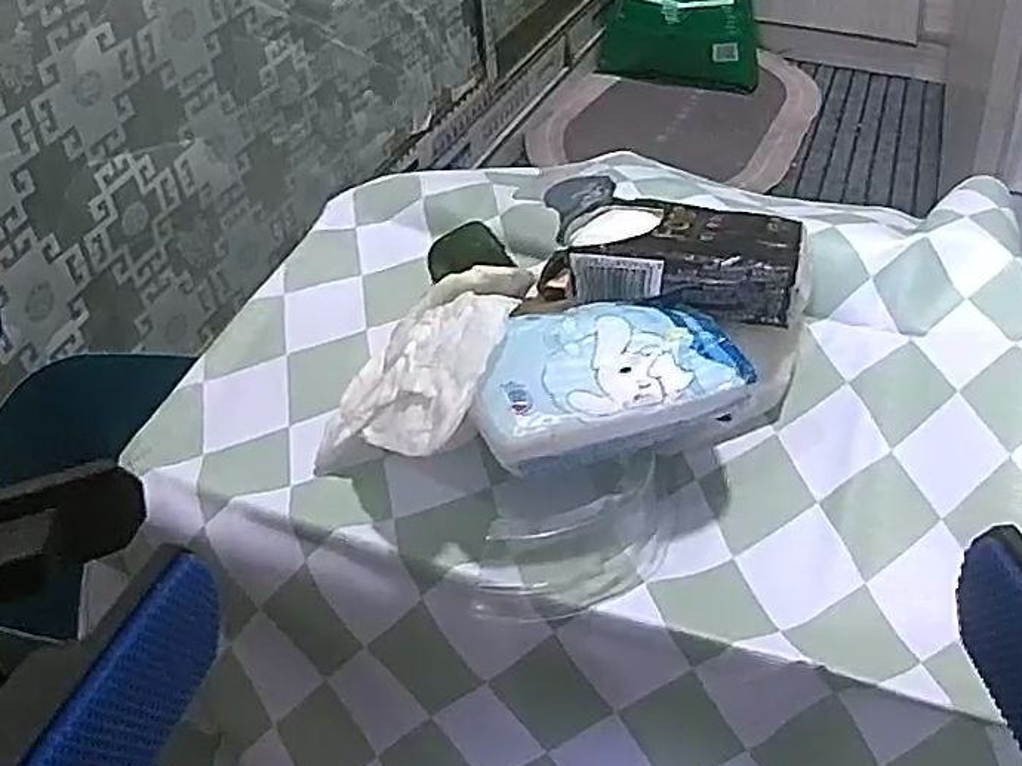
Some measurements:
camera range to the light-blue tissue pack: 23.7 cm
further back: the black box or the green-and-white checked cloth: The black box
the light-blue tissue pack actual length: 7.5 cm
farther object (the crumpled white paper | the green fruit): The green fruit
straight-line distance the black box at x=708, y=258 to the light-blue tissue pack at x=619, y=384: 5.8 cm
